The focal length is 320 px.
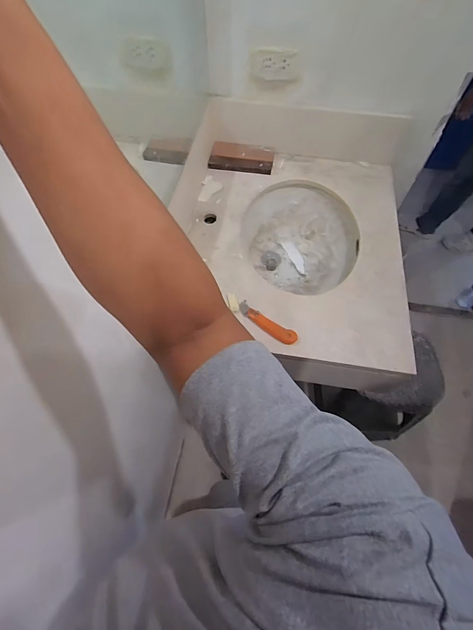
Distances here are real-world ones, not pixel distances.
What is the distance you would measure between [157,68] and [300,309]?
797 millimetres

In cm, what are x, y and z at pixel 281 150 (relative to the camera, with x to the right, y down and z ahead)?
(14.5, -52.4, 101.9)

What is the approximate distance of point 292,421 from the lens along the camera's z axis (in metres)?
0.222

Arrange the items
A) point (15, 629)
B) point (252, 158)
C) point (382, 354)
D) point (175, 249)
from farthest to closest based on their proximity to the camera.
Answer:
point (252, 158)
point (382, 354)
point (15, 629)
point (175, 249)

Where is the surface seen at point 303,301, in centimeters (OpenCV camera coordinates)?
(15.6, -3.1, 75.0)

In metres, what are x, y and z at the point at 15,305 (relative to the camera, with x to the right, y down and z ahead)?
(-0.234, -0.011, 0.339)

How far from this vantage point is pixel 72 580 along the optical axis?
0.547m

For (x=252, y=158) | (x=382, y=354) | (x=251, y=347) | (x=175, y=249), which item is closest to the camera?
(x=175, y=249)

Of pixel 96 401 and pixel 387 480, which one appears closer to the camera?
pixel 387 480

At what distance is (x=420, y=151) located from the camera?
3.324 feet

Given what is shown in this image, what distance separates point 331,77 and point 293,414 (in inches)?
39.76

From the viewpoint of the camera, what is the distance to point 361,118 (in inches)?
36.56

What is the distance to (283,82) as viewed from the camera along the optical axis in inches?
36.41

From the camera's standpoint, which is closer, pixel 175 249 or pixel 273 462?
pixel 273 462

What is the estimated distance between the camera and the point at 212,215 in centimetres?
91.3

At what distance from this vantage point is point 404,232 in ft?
6.510

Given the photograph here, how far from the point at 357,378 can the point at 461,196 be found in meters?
1.502

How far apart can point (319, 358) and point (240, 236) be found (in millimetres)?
409

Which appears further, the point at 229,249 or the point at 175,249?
the point at 229,249

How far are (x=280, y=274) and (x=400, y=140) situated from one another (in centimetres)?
61.0

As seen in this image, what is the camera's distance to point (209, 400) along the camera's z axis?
9.06 inches

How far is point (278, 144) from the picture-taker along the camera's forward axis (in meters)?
1.014

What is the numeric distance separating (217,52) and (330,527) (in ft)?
3.426
